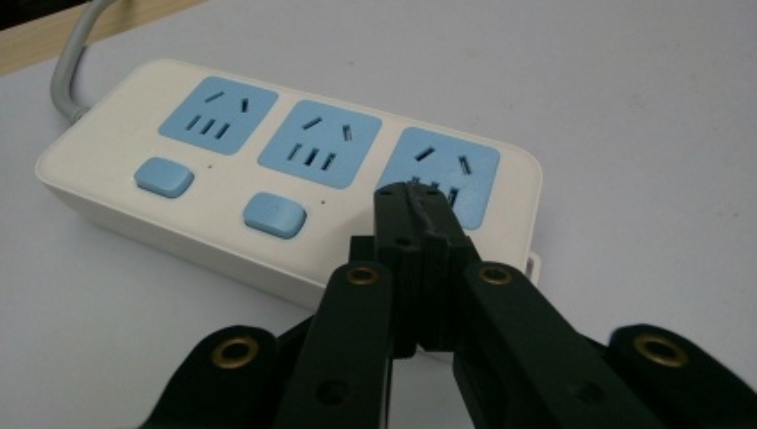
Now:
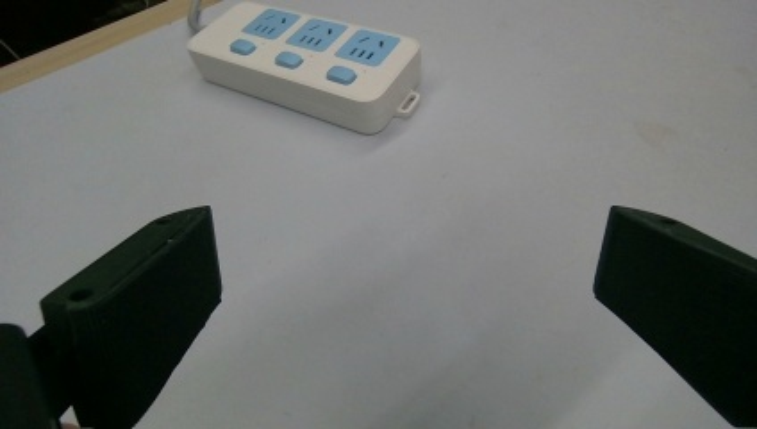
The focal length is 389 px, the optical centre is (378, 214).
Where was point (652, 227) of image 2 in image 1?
on the gripper
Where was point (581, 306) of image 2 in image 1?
out of view
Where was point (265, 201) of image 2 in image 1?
out of view
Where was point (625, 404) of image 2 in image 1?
out of view
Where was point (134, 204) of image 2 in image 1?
out of view
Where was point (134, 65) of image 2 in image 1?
out of view
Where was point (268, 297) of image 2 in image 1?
out of view
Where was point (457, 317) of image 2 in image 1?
out of view
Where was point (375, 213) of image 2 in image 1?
out of view
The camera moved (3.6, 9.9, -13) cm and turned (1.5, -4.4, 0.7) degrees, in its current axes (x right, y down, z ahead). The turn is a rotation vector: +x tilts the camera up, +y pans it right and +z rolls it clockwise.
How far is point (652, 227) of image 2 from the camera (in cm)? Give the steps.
In image 1: it moves with the camera, so can't triangulate
Depth by eye ≈ 7.9 cm
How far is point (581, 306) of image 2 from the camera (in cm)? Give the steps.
In image 1: out of view, so can't triangulate
Depth by eye ≈ 17.7 cm
